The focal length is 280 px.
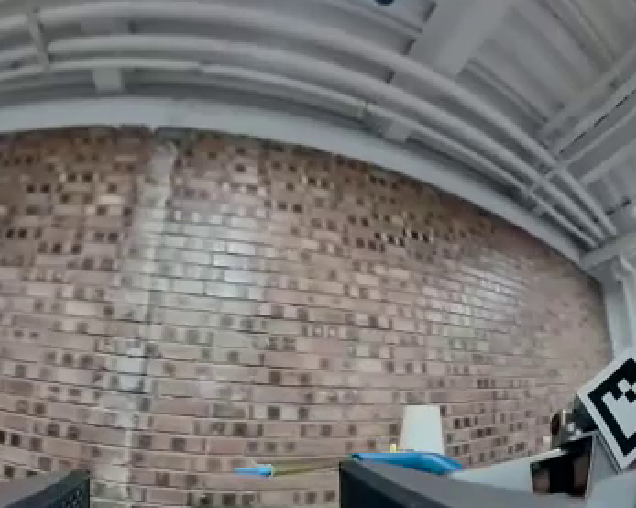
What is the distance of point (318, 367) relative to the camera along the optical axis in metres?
0.969

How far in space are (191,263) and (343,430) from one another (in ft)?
2.752

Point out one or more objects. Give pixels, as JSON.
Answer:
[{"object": "squeegee", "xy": [413, 461]}]

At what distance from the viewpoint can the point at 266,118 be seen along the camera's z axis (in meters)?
1.540

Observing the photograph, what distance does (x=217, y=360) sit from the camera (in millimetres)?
819

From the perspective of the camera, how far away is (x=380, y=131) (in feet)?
6.353

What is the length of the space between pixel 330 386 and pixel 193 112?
1464 millimetres

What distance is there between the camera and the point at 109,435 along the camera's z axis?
0.545 m

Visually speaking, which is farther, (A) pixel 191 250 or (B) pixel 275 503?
(A) pixel 191 250

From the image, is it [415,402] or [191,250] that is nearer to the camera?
[191,250]

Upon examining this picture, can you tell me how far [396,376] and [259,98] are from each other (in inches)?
64.96

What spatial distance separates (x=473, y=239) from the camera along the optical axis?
1.859 meters

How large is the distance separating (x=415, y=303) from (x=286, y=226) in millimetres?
690

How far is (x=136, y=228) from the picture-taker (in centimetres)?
92.1

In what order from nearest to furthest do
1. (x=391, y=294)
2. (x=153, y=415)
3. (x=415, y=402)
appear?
(x=153, y=415)
(x=415, y=402)
(x=391, y=294)

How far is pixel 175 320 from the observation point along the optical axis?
820mm

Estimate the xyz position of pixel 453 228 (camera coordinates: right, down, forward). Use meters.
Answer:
(0.835, -0.180, 1.792)

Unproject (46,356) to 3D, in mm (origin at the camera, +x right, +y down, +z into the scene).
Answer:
(-853, 284, 563)
